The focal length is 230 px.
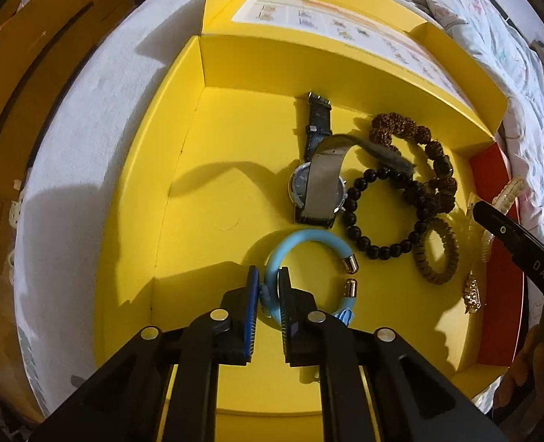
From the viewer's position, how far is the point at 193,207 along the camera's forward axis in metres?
0.137

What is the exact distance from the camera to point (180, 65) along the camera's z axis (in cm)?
10.5

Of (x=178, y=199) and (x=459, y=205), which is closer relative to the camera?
(x=178, y=199)

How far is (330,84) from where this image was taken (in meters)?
0.154

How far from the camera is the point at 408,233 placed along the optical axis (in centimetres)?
15.1

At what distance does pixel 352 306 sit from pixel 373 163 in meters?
0.109

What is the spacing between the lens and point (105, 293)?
72mm

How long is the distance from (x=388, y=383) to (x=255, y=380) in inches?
3.73

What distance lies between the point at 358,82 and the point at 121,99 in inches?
7.82

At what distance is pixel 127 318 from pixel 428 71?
330mm

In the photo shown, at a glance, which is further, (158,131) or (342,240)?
(342,240)

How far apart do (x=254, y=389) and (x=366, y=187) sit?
0.153m

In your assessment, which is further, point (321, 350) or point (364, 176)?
point (364, 176)

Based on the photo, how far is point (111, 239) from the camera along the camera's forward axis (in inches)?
3.04

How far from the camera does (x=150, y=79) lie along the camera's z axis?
144 millimetres

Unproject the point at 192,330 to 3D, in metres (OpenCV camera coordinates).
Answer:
(-0.028, 0.039, 0.070)

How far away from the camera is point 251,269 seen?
11.6 cm

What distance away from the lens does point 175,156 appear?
5.38 inches

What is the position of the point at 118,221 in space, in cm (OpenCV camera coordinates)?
(-6.6, 0.0, 8.0)

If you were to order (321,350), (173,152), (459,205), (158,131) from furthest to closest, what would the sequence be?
(459,205) → (173,152) → (158,131) → (321,350)

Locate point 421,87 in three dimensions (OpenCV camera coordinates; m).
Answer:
(0.129, -0.112, 0.135)

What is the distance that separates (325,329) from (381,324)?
8.8 centimetres

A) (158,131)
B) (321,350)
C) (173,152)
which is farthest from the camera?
(173,152)
